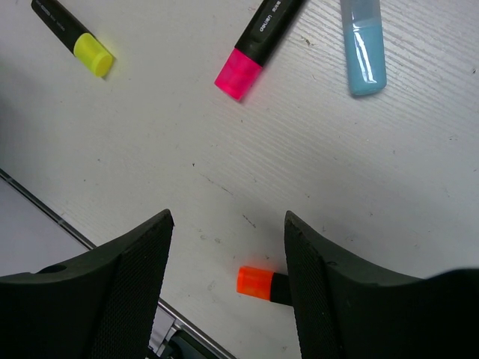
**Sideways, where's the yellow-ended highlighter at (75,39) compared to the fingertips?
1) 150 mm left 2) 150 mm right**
1) 150 mm left

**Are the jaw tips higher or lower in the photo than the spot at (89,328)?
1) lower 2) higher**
2) higher

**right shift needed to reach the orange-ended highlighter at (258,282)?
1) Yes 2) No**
1) Yes

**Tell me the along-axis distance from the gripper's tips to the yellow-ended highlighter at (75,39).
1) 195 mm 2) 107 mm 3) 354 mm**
1) 195 mm

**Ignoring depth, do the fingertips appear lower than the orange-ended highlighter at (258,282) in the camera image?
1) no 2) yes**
1) no

